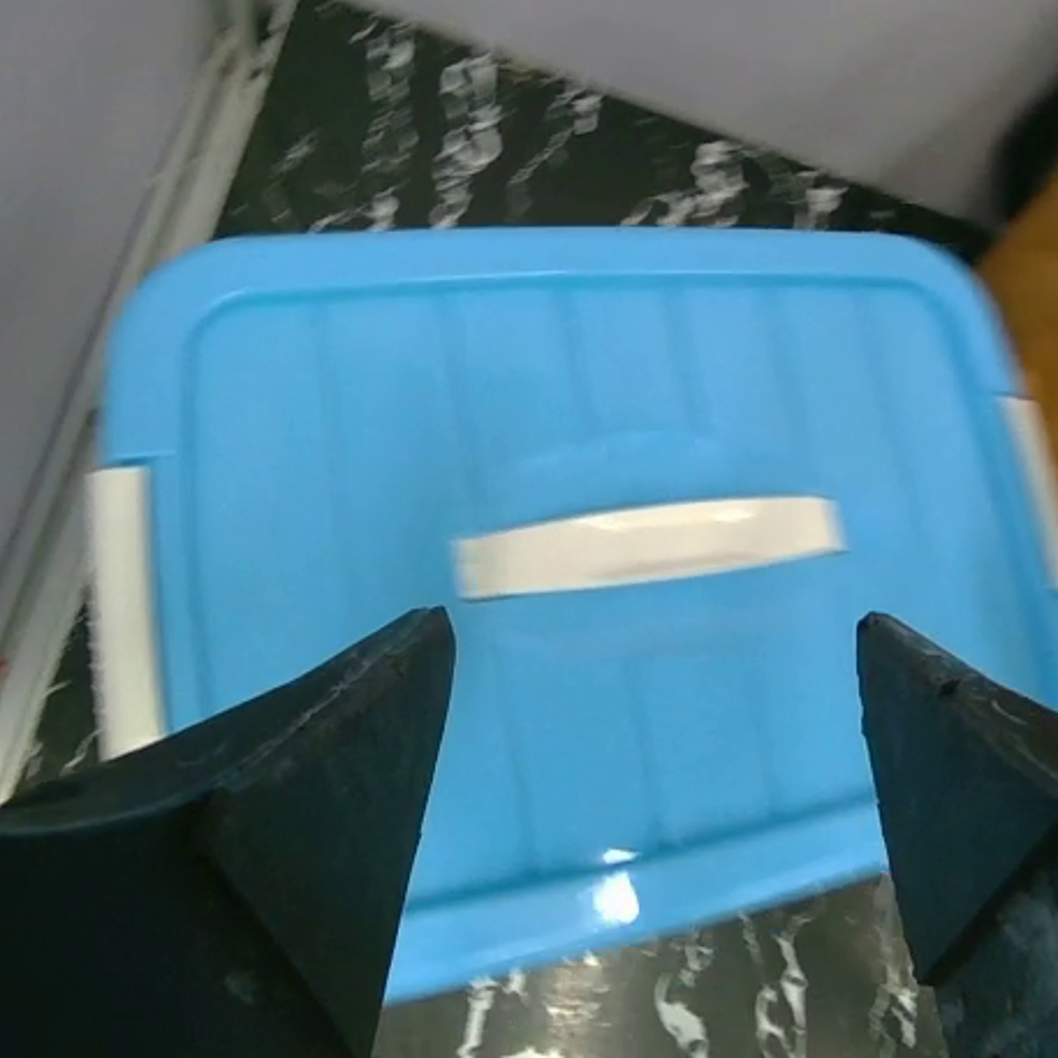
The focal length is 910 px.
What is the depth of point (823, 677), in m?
0.315
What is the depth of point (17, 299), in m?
0.393
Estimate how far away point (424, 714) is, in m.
0.135
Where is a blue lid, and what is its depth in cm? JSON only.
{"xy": [346, 408], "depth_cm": 28.9}
